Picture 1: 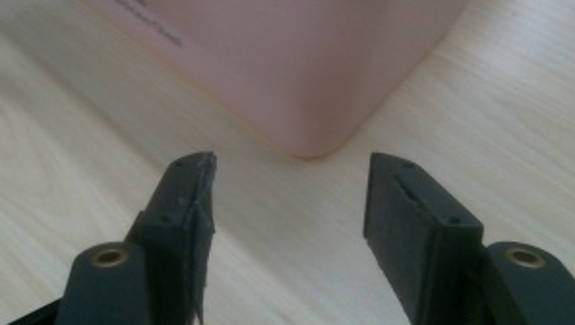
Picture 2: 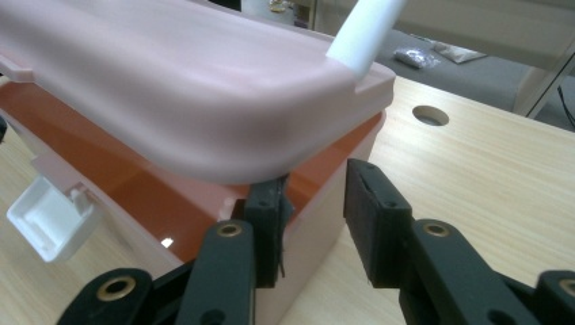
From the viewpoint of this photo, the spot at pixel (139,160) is 11.9 inches away.
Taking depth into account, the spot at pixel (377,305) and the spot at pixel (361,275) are 1.0 inches apart.
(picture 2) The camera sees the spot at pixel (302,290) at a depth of 9.0 inches.
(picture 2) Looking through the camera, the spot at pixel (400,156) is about 13.7 inches away.
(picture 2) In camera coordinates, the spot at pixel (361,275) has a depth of 9.5 inches.
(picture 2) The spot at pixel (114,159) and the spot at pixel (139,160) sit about 1.1 inches from each other.
